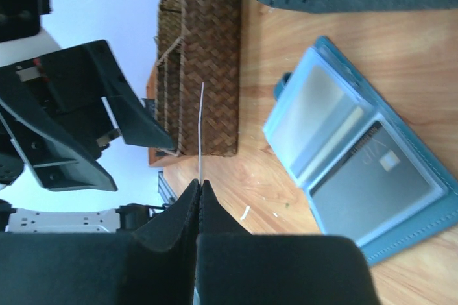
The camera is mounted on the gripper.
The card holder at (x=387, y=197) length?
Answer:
146 millimeters
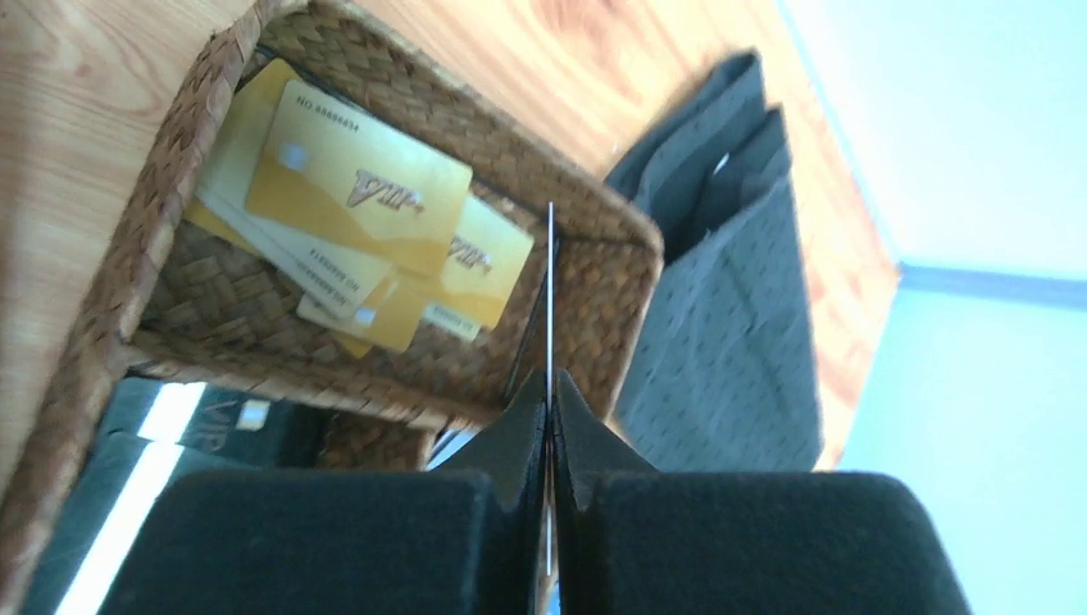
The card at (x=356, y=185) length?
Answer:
84 millimeters
